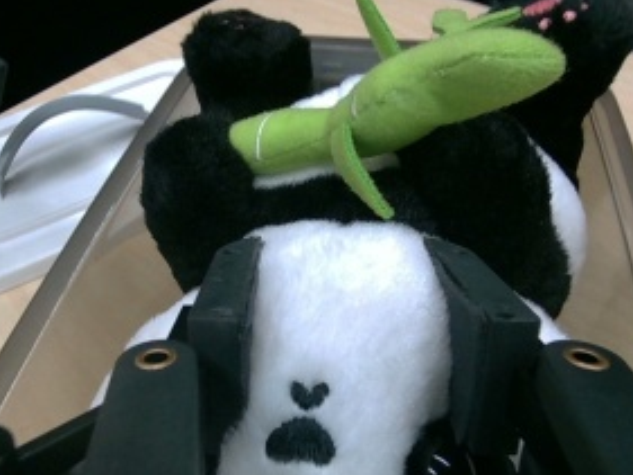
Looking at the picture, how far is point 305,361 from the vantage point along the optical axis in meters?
0.082

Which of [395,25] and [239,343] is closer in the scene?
[239,343]

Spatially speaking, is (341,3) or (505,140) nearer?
(505,140)

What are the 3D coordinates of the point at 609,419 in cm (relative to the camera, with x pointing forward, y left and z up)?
(5.7, -3.4, -2.1)

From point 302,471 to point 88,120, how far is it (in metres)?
0.385

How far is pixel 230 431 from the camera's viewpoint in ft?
0.250

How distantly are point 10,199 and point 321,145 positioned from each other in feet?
1.018

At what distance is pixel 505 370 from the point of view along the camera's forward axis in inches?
2.93

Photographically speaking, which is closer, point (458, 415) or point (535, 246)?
point (458, 415)

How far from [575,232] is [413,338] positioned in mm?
78

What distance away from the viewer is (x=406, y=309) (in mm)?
84

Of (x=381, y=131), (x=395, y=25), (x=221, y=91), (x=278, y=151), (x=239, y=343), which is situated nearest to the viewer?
(x=239, y=343)

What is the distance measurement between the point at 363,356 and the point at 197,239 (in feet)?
0.196

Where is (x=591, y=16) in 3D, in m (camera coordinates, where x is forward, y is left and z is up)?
(0.135, -0.074, 0.059)

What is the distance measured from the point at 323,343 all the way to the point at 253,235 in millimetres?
37

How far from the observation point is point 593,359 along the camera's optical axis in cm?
7.0

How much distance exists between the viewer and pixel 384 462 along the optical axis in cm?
7.9

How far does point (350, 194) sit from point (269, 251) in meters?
0.025

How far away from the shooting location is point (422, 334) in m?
0.084

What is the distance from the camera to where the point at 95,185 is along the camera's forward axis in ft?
1.122

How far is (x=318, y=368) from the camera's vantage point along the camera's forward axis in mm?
81

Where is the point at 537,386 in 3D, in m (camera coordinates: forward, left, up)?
(0.070, -0.031, -0.021)

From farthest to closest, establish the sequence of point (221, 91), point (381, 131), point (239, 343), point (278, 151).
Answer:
point (221, 91) > point (278, 151) > point (381, 131) > point (239, 343)
